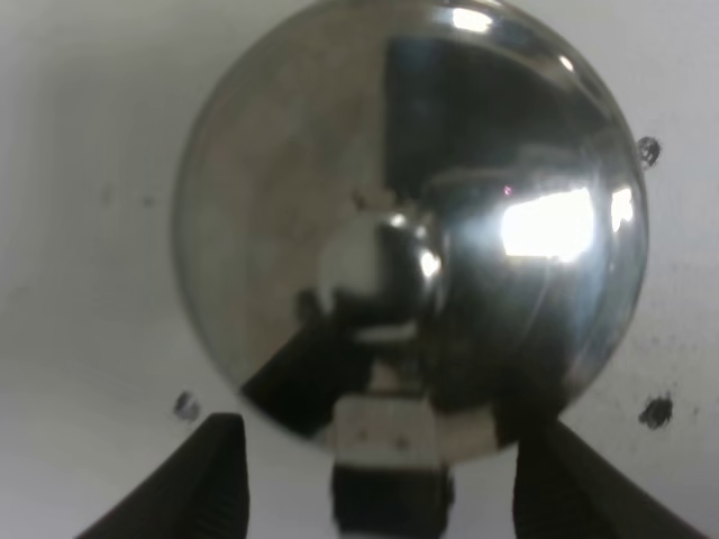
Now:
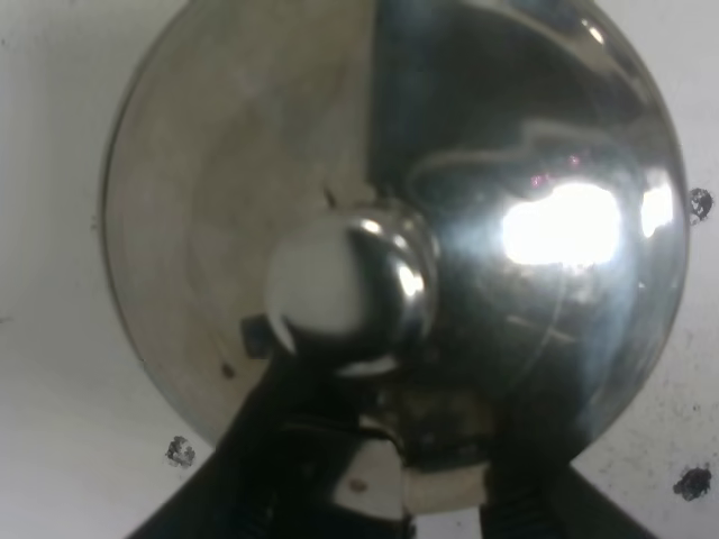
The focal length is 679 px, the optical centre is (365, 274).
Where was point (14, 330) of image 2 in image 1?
[28, 298]
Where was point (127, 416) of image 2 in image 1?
[135, 374]
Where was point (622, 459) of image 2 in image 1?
[591, 393]
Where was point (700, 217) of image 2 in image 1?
[650, 163]
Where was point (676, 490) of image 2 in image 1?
[642, 419]
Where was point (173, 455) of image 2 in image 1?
[180, 410]
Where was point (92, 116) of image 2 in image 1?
[97, 95]
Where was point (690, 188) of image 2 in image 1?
[638, 137]
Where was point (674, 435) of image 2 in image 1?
[636, 367]
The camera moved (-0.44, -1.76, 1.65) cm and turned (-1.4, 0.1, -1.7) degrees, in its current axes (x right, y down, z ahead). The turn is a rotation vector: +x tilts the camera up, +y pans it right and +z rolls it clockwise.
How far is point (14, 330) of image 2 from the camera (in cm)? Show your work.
Match in image 1: (28, 298)
Lens distortion: small
With the camera's turn undone = (28, 298) rotated by (1.4, -0.1, 1.7) degrees = (26, 271)
Shift in y = 271 - 330 = -59 px
Pixels from centre = 271 - 274 = -3 px
Depth = (focal length * move down - pixels from centre * move ahead) / shift = (679 * (-1.76) - (-3) * 1.65) / (-59) = (-1195.04 - (-4.95)) / (-59) = -1190.09 / (-59) = 20.2 cm
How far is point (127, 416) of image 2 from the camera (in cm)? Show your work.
Match in image 1: (135, 374)
Lens distortion: small
With the camera's turn undone = (135, 374) rotated by (1.4, -0.1, 1.7) degrees = (132, 350)
Shift in y = 350 - 416 = -66 px
Pixels from centre = 350 - 274 = 76 px
Depth = (focal length * move down - pixels from centre * move ahead) / shift = (679 * (-1.76) - 76 * 1.65) / (-66) = (-1195.04 - 125.4) / (-66) = -1320.44 / (-66) = 20.0 cm
